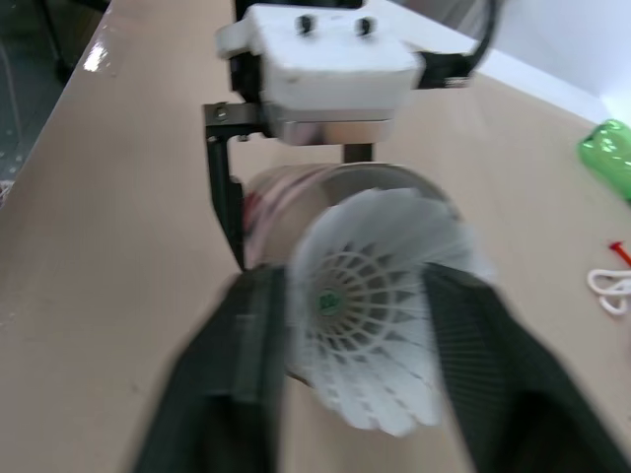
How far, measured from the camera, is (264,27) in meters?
0.127

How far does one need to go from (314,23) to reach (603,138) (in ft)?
1.978

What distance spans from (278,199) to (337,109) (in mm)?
35

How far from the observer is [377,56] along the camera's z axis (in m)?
0.122

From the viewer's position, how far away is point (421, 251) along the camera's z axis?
0.117 metres

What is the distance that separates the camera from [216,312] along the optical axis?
0.072 meters

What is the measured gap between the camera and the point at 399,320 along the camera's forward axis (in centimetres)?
12.1

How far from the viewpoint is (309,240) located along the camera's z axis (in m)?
0.102

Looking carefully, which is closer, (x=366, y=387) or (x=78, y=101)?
(x=366, y=387)

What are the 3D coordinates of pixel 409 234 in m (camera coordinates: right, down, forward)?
(0.028, -0.001, 0.116)

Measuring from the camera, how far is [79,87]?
0.960 feet

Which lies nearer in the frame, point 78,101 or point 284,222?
point 284,222

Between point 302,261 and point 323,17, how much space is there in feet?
0.291

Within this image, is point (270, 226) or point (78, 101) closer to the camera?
point (270, 226)

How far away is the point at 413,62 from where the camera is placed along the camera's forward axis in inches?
4.82

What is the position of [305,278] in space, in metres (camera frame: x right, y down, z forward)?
(-0.003, 0.012, 0.109)

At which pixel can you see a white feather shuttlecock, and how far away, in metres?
(381, 246), 0.120 metres

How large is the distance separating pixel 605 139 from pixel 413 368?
24.24 inches
